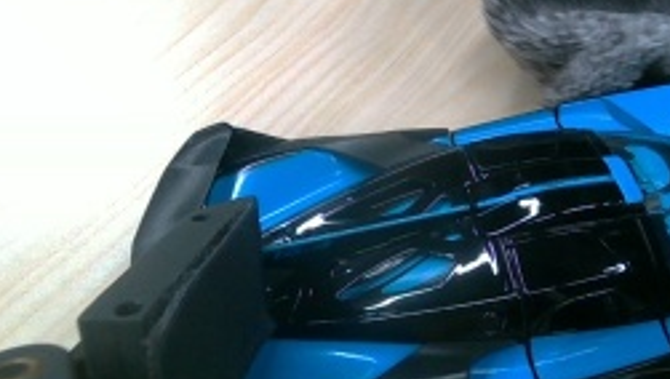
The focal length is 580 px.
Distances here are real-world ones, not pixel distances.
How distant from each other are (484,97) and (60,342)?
5.01 inches

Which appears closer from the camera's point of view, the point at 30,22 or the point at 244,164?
the point at 244,164

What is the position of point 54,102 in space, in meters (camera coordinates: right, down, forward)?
(-0.086, -0.027, 0.194)

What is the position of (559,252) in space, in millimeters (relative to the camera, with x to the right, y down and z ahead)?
(36, 10, 88)

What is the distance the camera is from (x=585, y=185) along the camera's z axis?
0.094 m

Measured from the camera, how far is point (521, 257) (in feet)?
0.291

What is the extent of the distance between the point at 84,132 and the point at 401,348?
0.439 feet

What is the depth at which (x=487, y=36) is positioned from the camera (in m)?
0.189

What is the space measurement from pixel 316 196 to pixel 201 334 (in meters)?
0.038

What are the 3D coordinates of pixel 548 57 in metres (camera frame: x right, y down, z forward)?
(0.056, -0.035, 0.147)

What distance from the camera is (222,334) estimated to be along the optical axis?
0.078m

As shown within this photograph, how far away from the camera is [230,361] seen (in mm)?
79

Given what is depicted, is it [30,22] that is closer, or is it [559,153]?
[559,153]

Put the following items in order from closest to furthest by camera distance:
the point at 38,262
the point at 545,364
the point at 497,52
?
the point at 545,364
the point at 38,262
the point at 497,52

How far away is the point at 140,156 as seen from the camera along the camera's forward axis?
17.4 centimetres

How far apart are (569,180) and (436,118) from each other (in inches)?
3.02

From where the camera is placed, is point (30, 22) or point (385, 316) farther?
point (30, 22)

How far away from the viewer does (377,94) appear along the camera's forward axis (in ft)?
0.582

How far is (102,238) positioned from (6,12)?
12.2cm

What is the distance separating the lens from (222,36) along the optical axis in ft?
0.675

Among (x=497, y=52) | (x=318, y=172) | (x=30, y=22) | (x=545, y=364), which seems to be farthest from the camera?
(x=30, y=22)

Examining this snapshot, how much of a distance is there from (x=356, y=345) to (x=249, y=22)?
0.149 metres

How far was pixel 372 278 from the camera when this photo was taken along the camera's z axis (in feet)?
0.304
